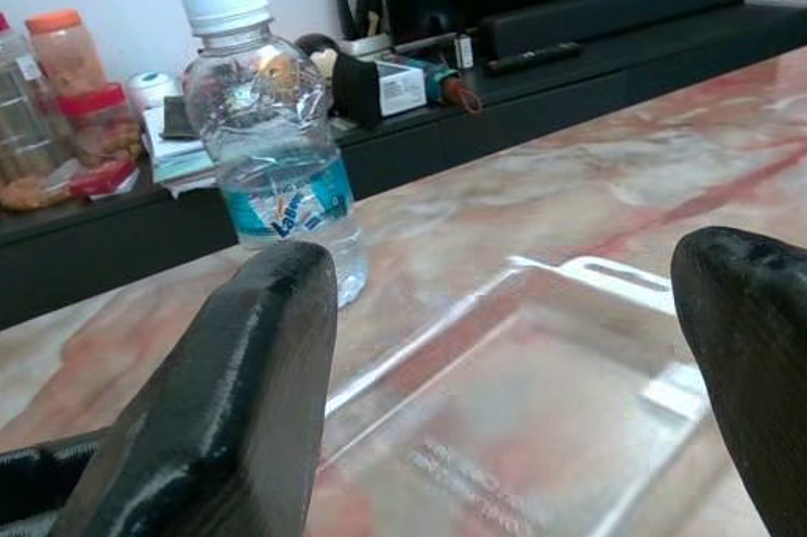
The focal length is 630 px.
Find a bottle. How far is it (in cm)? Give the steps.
Position in the image: (256, 94)
Edge pixels: (211, 157), (328, 128)
Span in the image = √((328 − 211)² + (157 − 128)²) = 121 px
Physical span ≈ 4.6 cm
Distance = focal length × physical span / span in the image = 630 × 4.6 / 121 = 24.0 cm
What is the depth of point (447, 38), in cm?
117.9
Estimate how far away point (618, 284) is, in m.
0.259
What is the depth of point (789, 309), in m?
0.068
